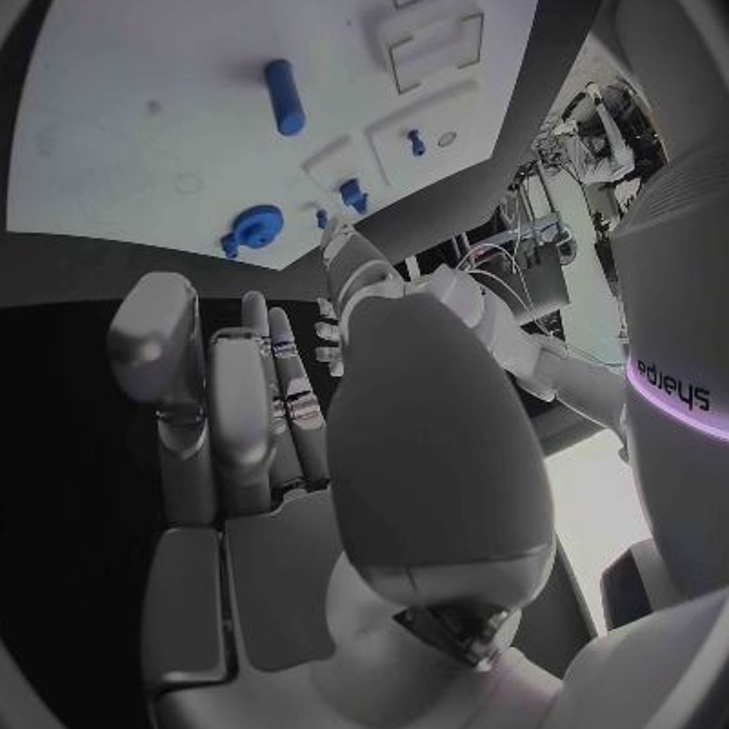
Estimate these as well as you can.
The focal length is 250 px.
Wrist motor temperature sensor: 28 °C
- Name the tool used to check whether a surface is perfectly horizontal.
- A spirit level
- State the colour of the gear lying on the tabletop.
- The gear is blue.
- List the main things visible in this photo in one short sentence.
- A robotic hand, a second robot arm, a white tabletop, a cylinder, a gear and some other small parts, and cables in the background are visible.
- What depth would a depth sensor at the camera report for the point at (399, 122) (millimetres)? A rough figure will do.
- 176 mm.
- What's the camera depth reading for the peg @ (286, 97) (millimetres)? A rough figure will do.
- 90 mm.
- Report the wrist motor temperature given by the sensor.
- The wrist motor temperature is 28 °C.
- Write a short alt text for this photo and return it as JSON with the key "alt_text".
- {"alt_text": "Wrist camera view of a robotic hand beside a white tabletop holding several small parts"}
